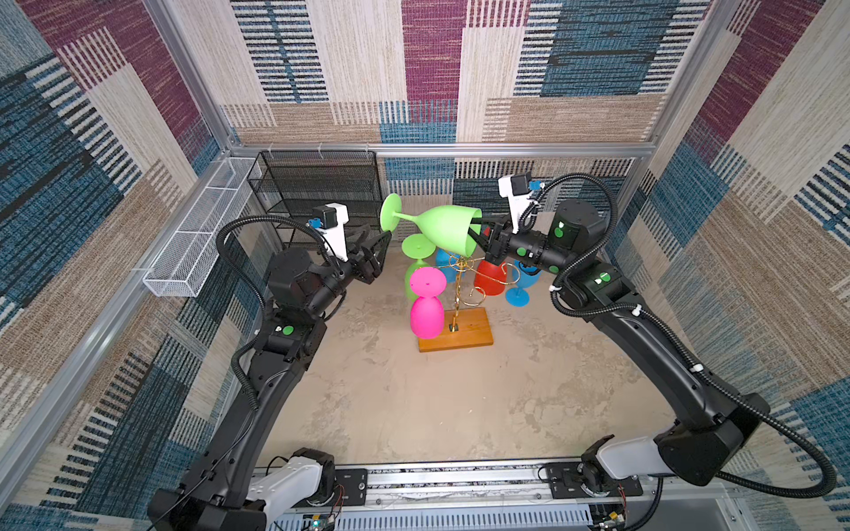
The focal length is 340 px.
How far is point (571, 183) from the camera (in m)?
1.095
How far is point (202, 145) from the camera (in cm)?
86.0
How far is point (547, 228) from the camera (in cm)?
123.5
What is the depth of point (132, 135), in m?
0.648
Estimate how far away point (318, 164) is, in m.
1.009
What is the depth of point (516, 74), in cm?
82.1
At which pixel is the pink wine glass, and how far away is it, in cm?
(428, 282), 68.5 cm
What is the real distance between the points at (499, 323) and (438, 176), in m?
0.494
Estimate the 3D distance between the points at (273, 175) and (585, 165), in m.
0.946
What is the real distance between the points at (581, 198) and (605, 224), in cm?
74.5
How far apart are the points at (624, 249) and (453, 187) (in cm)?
62.0
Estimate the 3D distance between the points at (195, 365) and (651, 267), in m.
1.271
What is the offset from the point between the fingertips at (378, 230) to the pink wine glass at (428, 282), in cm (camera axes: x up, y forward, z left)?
-10.1, 4.3, -9.5
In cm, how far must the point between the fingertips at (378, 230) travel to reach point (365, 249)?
9.1
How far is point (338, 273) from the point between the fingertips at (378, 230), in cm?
12.7
